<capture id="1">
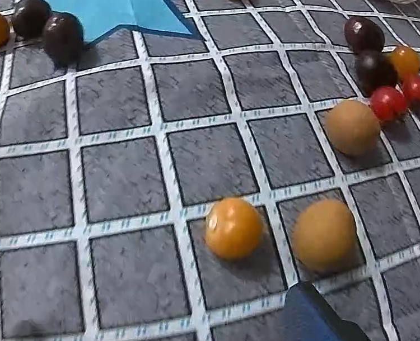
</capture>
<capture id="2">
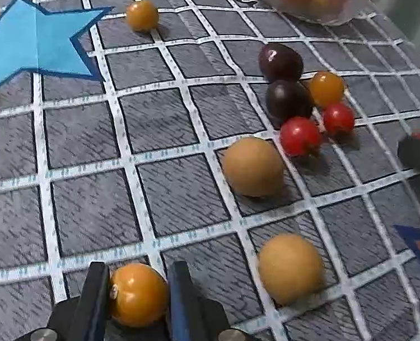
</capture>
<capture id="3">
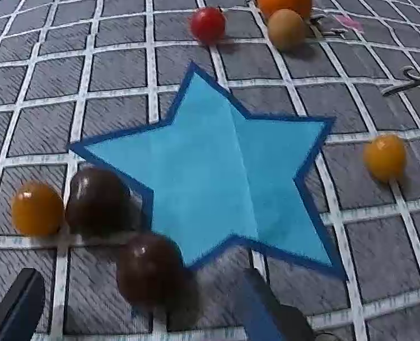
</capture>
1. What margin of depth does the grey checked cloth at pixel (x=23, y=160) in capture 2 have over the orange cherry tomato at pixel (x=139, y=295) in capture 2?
Around 0.041 meters, I think.
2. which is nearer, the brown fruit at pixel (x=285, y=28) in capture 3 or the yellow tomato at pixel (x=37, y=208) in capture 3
The yellow tomato.
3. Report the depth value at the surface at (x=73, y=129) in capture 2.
The depth is 0.159 meters.
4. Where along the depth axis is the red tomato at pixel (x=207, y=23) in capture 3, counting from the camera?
I'd estimate 0.201 meters.
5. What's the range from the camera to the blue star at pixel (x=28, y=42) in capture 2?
Around 0.194 meters.
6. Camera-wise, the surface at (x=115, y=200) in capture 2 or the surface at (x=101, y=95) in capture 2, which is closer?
The surface at (x=115, y=200) in capture 2, by the look of it.
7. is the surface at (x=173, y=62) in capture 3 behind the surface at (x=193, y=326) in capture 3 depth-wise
yes
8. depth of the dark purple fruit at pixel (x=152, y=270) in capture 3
Somewhere near 0.108 meters.
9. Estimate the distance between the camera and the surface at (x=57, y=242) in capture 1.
About 0.125 meters.
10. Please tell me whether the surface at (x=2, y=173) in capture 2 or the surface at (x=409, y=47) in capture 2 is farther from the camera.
My answer is the surface at (x=409, y=47) in capture 2.
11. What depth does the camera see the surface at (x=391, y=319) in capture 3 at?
0.120 meters from the camera.
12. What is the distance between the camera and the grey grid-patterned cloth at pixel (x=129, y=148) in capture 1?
About 0.151 meters from the camera.
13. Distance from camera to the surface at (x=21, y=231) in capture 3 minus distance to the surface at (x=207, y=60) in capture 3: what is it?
Roughly -0.078 meters.
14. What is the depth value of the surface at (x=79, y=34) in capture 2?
The depth is 0.206 meters.
